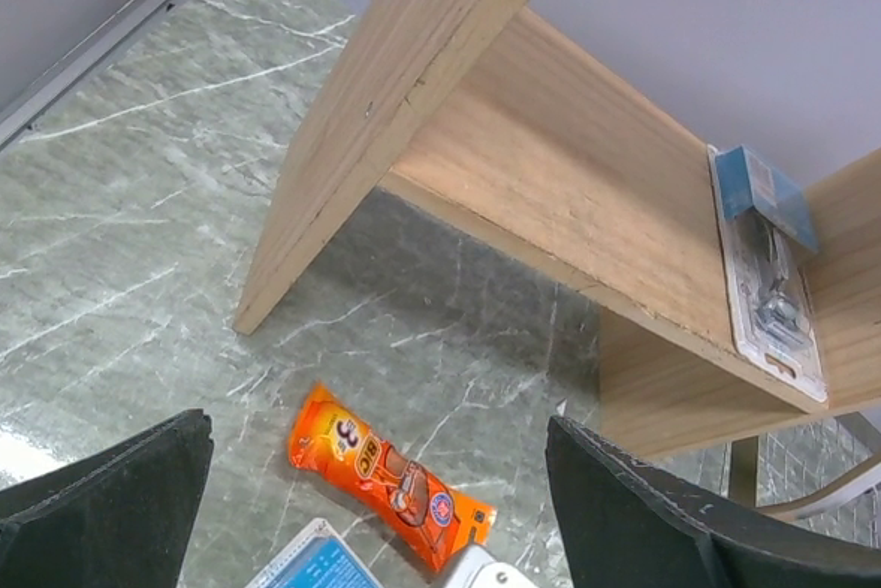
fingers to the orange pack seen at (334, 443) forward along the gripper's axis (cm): 13
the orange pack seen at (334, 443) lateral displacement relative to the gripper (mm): left: 42
